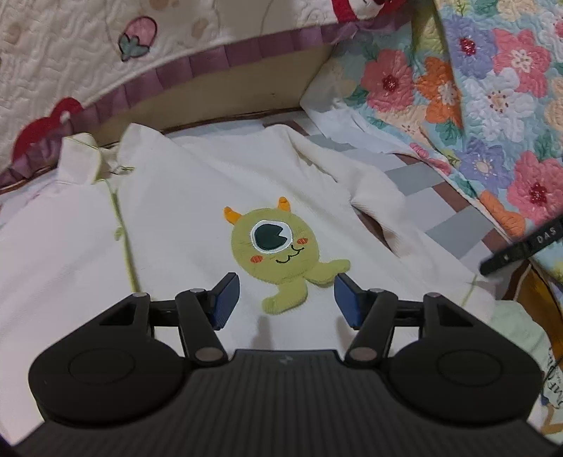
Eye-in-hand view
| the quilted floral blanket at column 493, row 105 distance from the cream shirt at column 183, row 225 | 0.671 metres. |
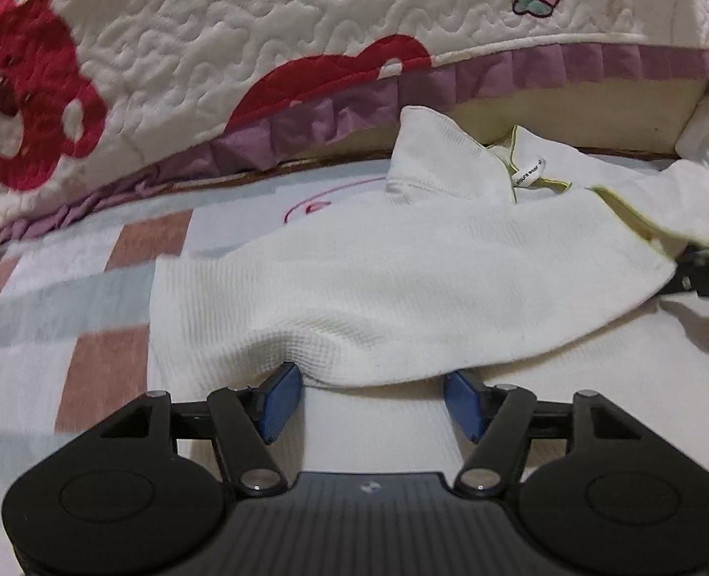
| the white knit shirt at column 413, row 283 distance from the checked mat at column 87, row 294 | 0.228 metres. |
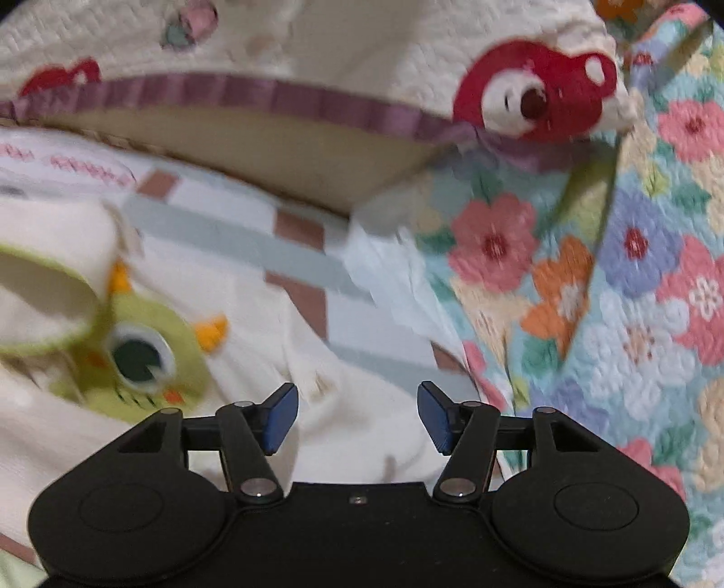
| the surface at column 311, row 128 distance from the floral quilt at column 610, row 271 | 0.444 metres. |
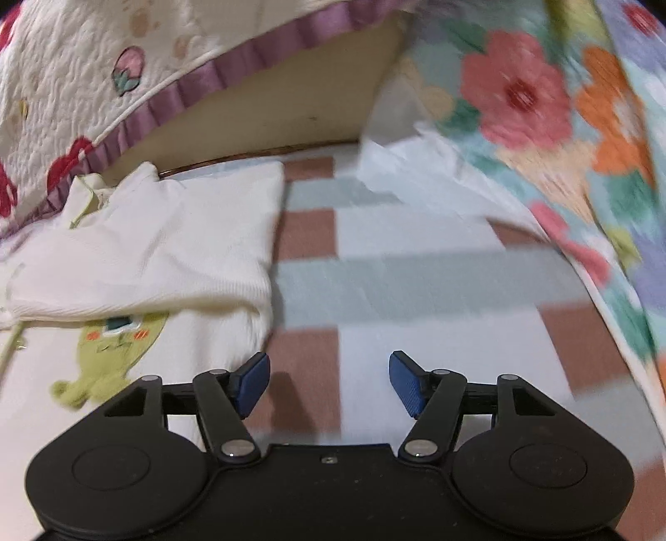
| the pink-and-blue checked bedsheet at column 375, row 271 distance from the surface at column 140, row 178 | 0.364 metres. |
